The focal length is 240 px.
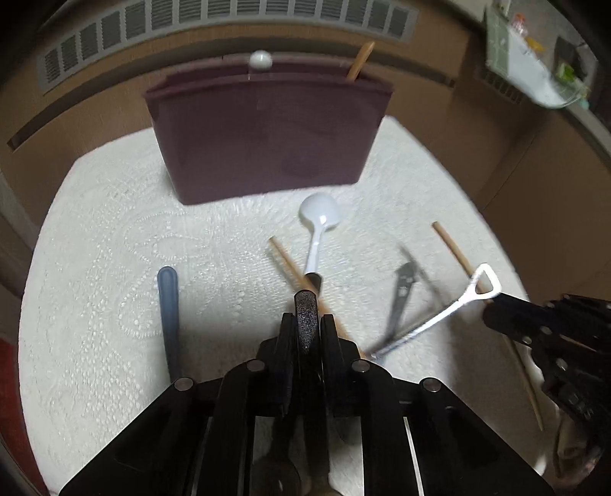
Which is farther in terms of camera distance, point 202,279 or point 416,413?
point 202,279

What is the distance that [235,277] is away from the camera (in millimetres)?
153

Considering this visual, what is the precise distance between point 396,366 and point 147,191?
0.855 feet

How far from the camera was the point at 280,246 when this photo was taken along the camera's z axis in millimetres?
168

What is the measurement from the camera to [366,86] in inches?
5.22

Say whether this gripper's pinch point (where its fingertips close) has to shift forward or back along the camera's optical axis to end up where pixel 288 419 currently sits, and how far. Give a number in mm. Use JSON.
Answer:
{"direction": "back", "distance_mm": 23}

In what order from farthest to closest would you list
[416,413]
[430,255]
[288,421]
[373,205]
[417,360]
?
[373,205] → [430,255] → [417,360] → [288,421] → [416,413]

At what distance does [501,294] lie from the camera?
0.114m

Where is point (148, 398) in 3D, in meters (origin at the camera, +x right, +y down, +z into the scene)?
(-0.096, 0.086, 0.100)

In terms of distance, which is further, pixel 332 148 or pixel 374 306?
pixel 332 148

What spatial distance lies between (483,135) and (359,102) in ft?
1.891

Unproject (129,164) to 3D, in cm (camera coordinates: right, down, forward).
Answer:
(-21.4, -11.3, 20.9)

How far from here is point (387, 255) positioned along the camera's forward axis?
17.9 centimetres

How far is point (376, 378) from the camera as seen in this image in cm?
6.9

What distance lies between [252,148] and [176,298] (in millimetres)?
119

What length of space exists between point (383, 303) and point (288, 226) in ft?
0.303

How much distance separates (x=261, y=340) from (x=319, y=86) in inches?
6.59

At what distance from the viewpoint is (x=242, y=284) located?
15.2cm

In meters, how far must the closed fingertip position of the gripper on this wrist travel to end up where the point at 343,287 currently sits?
0.041

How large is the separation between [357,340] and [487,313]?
0.296ft

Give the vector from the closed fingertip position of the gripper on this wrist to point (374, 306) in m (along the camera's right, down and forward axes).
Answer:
(0.047, -0.001, 0.024)

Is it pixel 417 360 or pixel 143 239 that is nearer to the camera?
pixel 417 360

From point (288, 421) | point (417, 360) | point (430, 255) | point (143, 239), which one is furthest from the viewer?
point (430, 255)

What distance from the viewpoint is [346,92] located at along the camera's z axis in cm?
13.5

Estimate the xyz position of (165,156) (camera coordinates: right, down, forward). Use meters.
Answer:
(-0.104, -0.075, 0.140)

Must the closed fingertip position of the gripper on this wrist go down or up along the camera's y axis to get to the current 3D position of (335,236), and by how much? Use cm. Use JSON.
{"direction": "up", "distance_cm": 5.1}

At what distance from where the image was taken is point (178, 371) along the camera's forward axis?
4.49 inches
